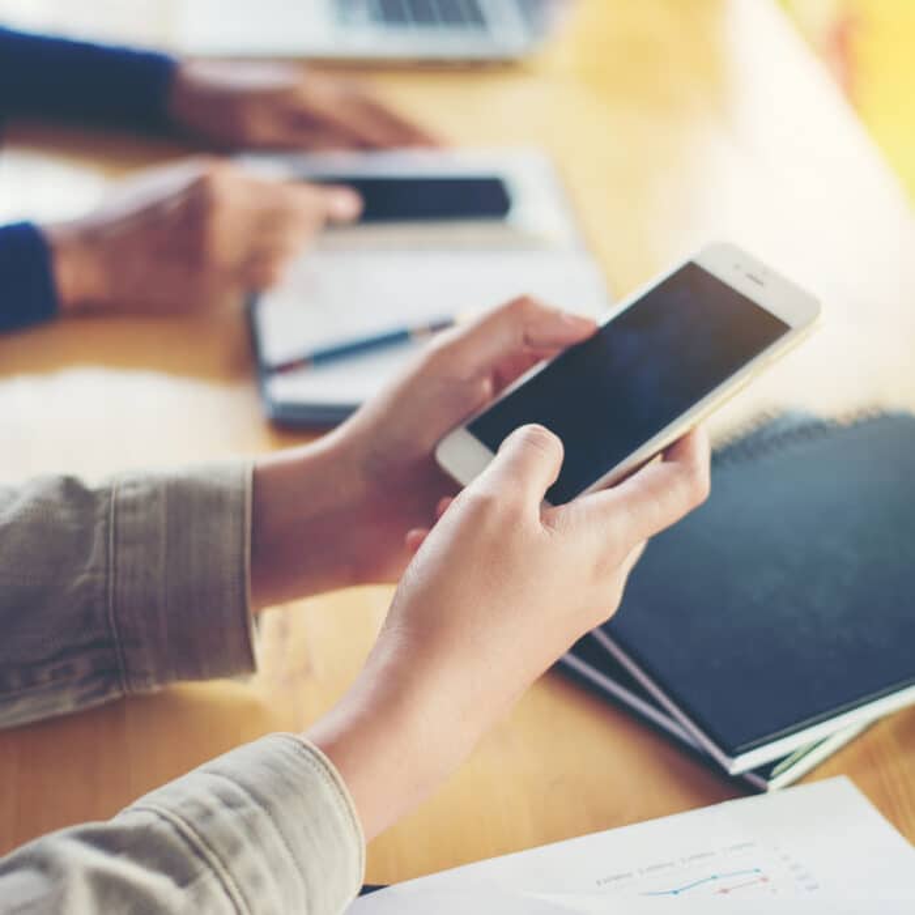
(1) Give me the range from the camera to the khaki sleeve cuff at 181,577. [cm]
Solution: Estimated at 62.0 cm.
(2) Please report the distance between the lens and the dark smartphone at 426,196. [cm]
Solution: 85.4 cm.
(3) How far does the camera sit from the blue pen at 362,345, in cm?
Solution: Its depth is about 75.8 cm.
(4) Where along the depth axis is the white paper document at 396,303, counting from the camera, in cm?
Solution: Somewhere near 79.4 cm.
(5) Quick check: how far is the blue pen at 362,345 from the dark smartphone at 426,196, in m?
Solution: ~0.132 m
